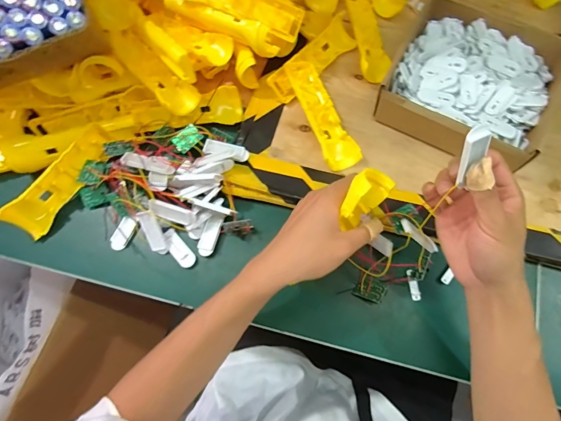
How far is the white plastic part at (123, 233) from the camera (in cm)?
43.0
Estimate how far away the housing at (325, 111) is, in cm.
45.6
